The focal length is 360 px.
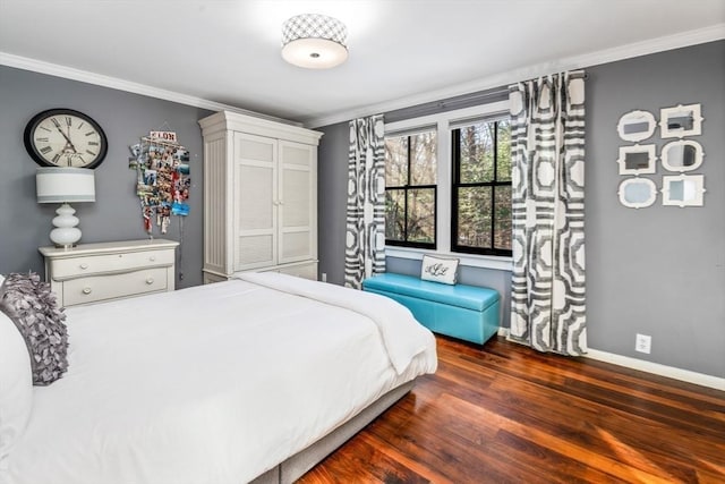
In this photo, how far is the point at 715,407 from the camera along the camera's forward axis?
2.20 m

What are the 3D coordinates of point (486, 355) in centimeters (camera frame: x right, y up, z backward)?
(103, -94, -298)

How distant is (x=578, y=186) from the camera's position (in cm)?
282

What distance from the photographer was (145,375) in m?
1.32

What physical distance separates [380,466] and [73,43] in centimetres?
342

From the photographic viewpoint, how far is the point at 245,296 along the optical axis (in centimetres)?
242

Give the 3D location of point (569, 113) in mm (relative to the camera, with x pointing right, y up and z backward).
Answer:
(1634, 1012, -2836)

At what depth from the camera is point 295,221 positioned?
172 inches

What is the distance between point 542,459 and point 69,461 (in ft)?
6.21

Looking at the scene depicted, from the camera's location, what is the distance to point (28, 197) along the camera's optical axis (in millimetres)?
2953

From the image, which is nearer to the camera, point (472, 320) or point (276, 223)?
point (472, 320)

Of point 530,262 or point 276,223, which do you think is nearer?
point 530,262

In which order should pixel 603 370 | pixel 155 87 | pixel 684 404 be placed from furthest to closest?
pixel 155 87 > pixel 603 370 > pixel 684 404

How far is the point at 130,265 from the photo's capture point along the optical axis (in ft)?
10.1

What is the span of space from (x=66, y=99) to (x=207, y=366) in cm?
309

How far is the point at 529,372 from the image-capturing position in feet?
8.80

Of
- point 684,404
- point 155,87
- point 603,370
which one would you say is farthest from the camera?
point 155,87

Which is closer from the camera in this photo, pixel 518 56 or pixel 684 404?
pixel 684 404

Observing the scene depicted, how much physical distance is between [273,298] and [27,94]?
2.69m

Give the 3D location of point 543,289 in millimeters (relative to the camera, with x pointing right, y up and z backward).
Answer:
(1503, -396, -2984)

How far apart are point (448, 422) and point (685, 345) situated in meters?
1.88

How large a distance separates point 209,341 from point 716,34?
3580mm

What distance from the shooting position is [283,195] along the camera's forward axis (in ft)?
13.8
